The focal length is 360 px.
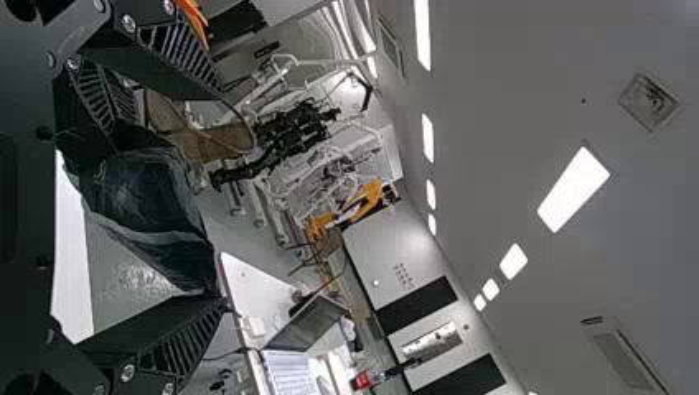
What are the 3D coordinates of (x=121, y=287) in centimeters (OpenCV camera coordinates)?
(-110.9, 43.4, 168.4)

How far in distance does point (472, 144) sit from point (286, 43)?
2.801 m

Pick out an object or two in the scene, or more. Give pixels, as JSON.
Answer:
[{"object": "packet", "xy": [149, 201]}]

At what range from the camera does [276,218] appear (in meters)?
4.659

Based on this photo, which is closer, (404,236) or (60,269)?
(60,269)

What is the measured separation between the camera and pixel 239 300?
108.9 cm

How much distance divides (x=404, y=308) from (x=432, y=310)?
626mm

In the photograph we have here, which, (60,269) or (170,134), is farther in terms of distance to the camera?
(170,134)

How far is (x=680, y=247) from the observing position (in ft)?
6.970

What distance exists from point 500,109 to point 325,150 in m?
2.493

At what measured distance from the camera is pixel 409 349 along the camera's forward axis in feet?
26.352

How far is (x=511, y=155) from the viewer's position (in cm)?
359.8

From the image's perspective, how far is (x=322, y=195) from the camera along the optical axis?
17.715 ft

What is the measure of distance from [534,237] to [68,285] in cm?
429.2

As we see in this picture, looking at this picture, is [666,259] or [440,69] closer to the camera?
[666,259]

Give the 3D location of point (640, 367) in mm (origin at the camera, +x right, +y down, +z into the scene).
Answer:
(2494, 1508, 3108)

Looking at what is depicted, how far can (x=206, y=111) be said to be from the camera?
411.8cm

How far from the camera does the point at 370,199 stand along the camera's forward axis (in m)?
6.476
